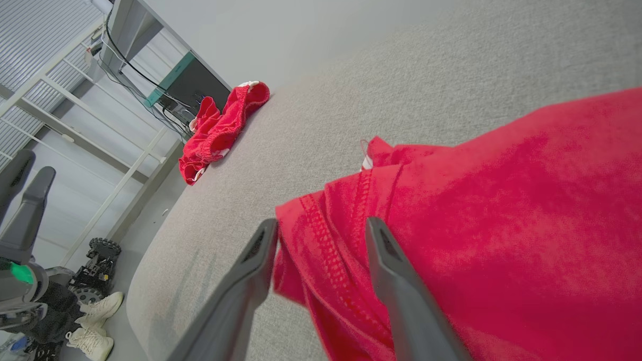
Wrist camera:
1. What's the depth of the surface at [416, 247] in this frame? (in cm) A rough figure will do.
10cm.
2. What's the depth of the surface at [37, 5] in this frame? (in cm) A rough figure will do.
169cm.
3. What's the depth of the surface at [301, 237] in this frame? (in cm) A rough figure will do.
12cm.
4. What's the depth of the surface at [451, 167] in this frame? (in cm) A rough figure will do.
10cm.
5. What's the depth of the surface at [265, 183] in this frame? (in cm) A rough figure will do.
26cm.
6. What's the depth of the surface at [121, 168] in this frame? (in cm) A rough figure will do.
205cm.
